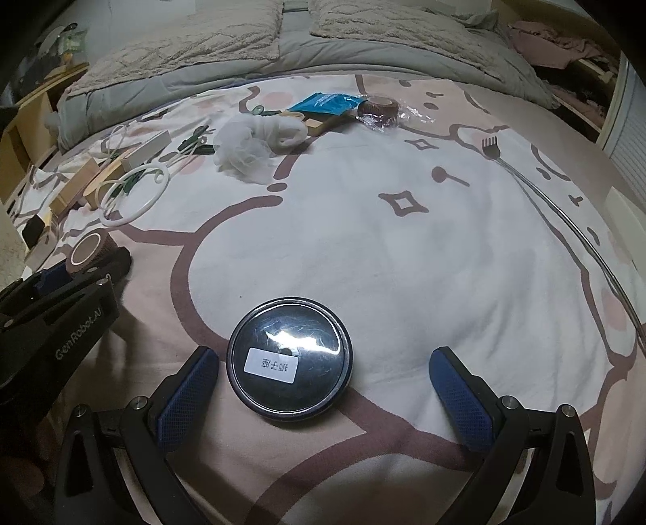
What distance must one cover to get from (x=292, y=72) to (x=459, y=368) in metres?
0.729

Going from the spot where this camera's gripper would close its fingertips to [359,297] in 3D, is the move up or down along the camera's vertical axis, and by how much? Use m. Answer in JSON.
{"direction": "up", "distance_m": 0.028}

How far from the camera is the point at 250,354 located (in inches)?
3.48

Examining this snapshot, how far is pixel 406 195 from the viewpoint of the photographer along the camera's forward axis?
15.7 cm

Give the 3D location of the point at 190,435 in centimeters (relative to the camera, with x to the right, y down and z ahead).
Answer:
(-5.4, 6.4, 7.5)

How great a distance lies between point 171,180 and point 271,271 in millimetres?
150

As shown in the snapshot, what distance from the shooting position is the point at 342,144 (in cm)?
19.8

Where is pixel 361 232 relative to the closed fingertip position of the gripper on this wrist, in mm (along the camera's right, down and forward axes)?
(19, -62, 8)

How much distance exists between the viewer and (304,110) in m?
0.211

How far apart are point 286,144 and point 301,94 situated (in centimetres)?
16.0

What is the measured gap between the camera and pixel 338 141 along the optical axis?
0.662 feet

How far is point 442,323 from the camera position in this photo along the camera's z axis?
0.342 feet

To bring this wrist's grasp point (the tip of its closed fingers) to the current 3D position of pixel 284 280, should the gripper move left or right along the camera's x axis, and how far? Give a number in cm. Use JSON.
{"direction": "left", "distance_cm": 2.1}

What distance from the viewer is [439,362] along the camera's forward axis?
8.7 cm

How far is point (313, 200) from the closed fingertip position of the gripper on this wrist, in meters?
0.089

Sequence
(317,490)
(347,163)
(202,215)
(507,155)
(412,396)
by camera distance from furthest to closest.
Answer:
(507,155) > (347,163) > (202,215) > (412,396) > (317,490)

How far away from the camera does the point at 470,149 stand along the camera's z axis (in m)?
0.208

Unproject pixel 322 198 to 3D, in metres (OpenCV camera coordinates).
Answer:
(-0.002, -0.050, 0.154)

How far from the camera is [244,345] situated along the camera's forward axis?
9.0 cm

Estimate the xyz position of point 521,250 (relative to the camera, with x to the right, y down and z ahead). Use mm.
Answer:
(132, -18, 130)

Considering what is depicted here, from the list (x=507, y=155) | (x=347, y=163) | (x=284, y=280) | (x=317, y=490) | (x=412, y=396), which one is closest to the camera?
(x=317, y=490)

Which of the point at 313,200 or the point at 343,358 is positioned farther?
the point at 313,200

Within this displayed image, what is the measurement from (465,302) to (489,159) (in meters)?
0.193

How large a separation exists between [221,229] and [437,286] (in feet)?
0.415

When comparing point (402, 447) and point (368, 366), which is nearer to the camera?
point (402, 447)

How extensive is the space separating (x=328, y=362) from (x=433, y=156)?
203 millimetres

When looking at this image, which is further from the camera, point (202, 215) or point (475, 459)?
point (202, 215)
